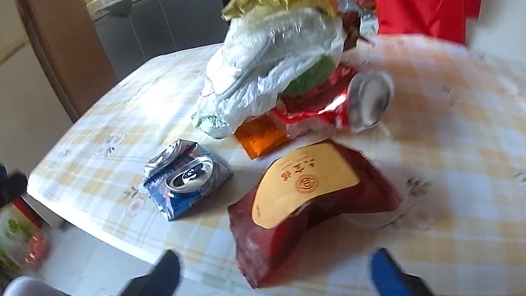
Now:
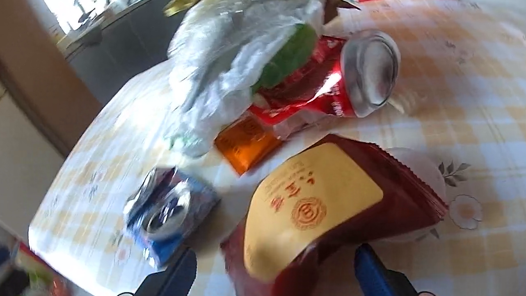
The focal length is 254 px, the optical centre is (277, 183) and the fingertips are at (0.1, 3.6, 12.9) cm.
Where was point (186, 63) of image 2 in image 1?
[232, 63]
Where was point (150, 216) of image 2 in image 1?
[173, 176]
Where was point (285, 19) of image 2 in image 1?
[314, 47]
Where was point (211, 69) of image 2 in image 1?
[251, 73]
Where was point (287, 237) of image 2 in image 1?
[290, 197]
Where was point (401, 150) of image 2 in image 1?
[380, 162]
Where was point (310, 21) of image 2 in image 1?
[332, 54]
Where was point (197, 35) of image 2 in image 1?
[245, 43]
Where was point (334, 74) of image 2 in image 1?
[341, 96]
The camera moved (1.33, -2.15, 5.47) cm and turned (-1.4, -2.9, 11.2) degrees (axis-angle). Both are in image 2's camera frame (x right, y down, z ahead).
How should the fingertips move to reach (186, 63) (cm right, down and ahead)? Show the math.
In image 1: (232, 63)
Lens distortion: too large to triangulate
Depth by eye ≈ 16.4 cm
Right of the camera ≈ -6.7 cm
Down from the camera ≈ -8.9 cm
From the fingertips = (right, down, depth) − fingertips = (-6.7, -8.9, 16.4) − (0.1, 3.6, 12.9) = (-6.8, -12.5, 3.5) cm
Between the fingers? no
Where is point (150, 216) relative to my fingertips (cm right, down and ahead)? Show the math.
In image 1: (173, 176)
Lens distortion: too large to triangulate
Depth by eye ≈ 18.6 cm
Right of the camera ≈ -10.2 cm
Down from the camera ≈ 2.7 cm
From the fingertips = (right, down, depth) − fingertips = (-10.2, 2.7, 18.6) − (0.1, 3.6, 12.9) = (-10.3, -0.9, 5.7) cm
Between the fingers? no
